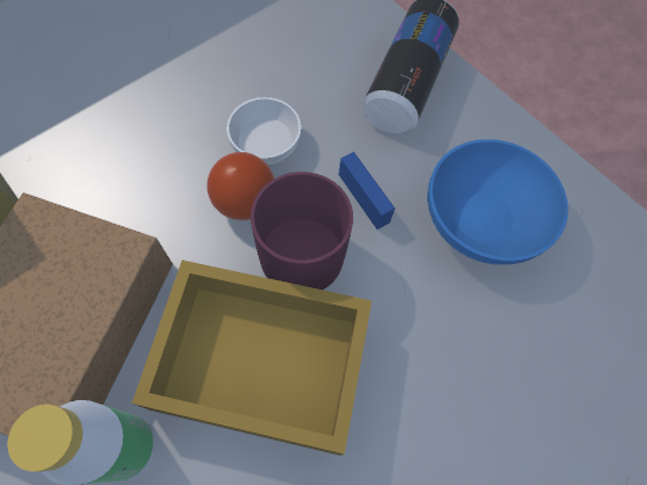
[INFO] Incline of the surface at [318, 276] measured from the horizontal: 89 deg
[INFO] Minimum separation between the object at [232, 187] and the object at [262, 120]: 0.4 cm
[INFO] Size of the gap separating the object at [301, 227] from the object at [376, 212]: 3.2 cm
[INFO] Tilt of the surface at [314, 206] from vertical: 1 deg
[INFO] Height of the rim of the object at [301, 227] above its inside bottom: 7.0 cm
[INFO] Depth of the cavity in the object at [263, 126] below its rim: 2.0 cm
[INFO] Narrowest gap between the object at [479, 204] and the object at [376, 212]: 2.7 cm
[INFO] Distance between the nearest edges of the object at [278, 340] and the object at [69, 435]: 0.7 cm
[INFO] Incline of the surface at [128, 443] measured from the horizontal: 90 deg
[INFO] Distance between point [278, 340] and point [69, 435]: 17.4 cm
